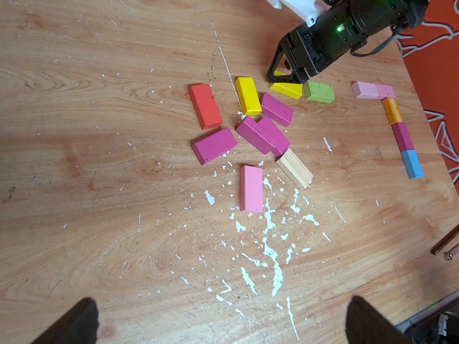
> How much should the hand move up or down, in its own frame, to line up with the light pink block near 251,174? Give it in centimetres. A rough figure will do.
8 centimetres down.
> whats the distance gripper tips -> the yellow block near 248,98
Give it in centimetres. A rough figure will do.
33 centimetres.
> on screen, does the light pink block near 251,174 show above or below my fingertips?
Above.
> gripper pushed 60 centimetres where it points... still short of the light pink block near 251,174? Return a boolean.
False
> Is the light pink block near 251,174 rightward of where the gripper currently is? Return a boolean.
True
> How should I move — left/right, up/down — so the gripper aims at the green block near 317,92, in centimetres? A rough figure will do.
18 centimetres to the right, 0 centimetres up.
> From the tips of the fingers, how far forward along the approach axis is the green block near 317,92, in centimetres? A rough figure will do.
40 centimetres.
